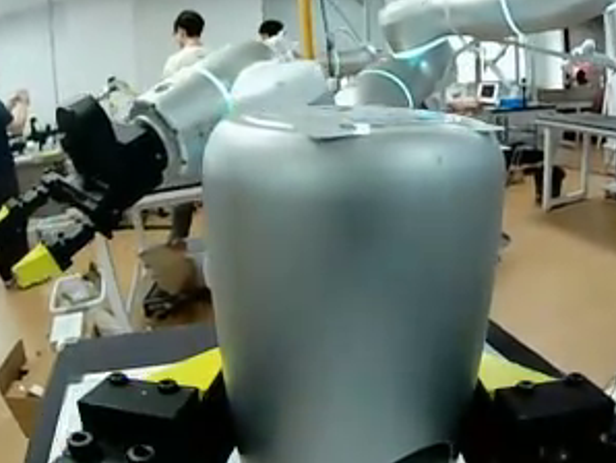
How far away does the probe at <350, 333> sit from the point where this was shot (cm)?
7 cm
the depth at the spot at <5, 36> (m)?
3.98 m
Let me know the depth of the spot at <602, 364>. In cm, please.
142 cm
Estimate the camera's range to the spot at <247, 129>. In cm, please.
7 cm
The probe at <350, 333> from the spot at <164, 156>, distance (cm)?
38 cm
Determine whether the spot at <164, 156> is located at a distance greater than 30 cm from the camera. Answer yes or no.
yes
